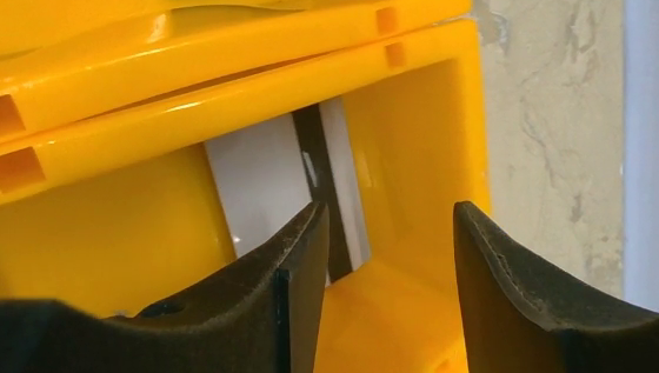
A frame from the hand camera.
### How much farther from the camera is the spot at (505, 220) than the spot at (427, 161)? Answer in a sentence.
The spot at (505, 220) is more remote from the camera than the spot at (427, 161) by 13.2 cm.

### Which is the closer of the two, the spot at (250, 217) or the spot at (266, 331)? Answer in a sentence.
Of the spot at (250, 217) and the spot at (266, 331), the shallower in depth is the spot at (266, 331).

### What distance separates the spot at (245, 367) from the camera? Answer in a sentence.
The depth of the spot at (245, 367) is 6.9 cm.

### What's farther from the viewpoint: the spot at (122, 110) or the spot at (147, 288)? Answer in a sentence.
Between the spot at (147, 288) and the spot at (122, 110), the one that lies farther from the camera is the spot at (147, 288).

